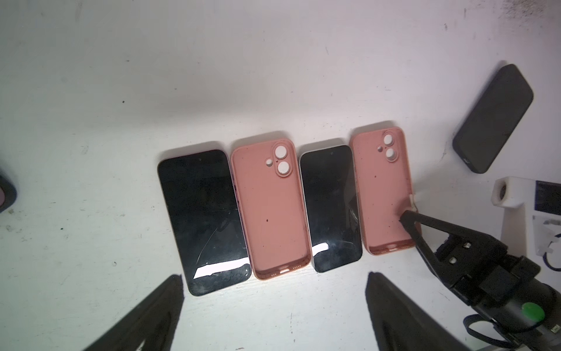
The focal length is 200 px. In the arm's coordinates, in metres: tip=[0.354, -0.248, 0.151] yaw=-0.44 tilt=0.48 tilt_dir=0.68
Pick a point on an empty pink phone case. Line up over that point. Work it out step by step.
Empty pink phone case: at (268, 213)
Where the gripper would land: (251, 213)
Error right in the image ~ 0.021 m
Error up in the image ~ -0.001 m
Image right, in the arm's axes = (cos(yaw), sin(yaw)) = (cos(-0.44), sin(-0.44)) = (0.905, -0.426)
Image up, in the arm's axes = (-sin(yaw), cos(yaw)) = (0.426, 0.905)
Move = error right * image right + error up * image up = 0.021 * (0.905, -0.426) + (-0.001) * (0.426, 0.905) = (0.019, -0.010) m
Goal = tip + move = (0.354, -0.248) + (0.019, -0.010) = (0.373, -0.258) m
Distance to move = sqrt(0.019**2 + (-0.010)**2) = 0.021 m
Lined up to begin with (within 0.02 m)? 0.021 >= 0.02, so no
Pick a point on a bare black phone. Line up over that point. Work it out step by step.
Bare black phone: at (203, 219)
Where the gripper would land: (251, 213)
Error right in the image ~ -0.052 m
Error up in the image ~ -0.002 m
Image right, in the arm's axes = (cos(yaw), sin(yaw)) = (cos(-0.44), sin(-0.44)) = (0.905, -0.426)
Image up, in the arm's axes = (-sin(yaw), cos(yaw)) = (0.426, 0.905)
Move = error right * image right + error up * image up = -0.052 * (0.905, -0.426) + (-0.002) * (0.426, 0.905) = (-0.048, 0.020) m
Goal = tip + move = (0.354, -0.248) + (-0.048, 0.020) = (0.306, -0.228) m
Distance to move = sqrt((-0.048)**2 + 0.020**2) = 0.052 m
Lined up to begin with (within 0.02 m)? 0.052 >= 0.02, so no
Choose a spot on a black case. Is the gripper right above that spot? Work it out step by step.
Black case: at (491, 118)
Where the gripper would land: (251, 213)
Error right in the image ~ 0.363 m
Error up in the image ~ 0.118 m
Image right, in the arm's axes = (cos(yaw), sin(yaw)) = (cos(-0.44), sin(-0.44)) = (0.905, -0.426)
Image up, in the arm's axes = (-sin(yaw), cos(yaw)) = (0.426, 0.905)
Move = error right * image right + error up * image up = 0.363 * (0.905, -0.426) + 0.118 * (0.426, 0.905) = (0.379, -0.048) m
Goal = tip + move = (0.354, -0.248) + (0.379, -0.048) = (0.733, -0.296) m
Distance to move = sqrt(0.379**2 + (-0.048)**2) = 0.382 m
Lined up (within 0.02 m)? 0.382 >= 0.02, so no
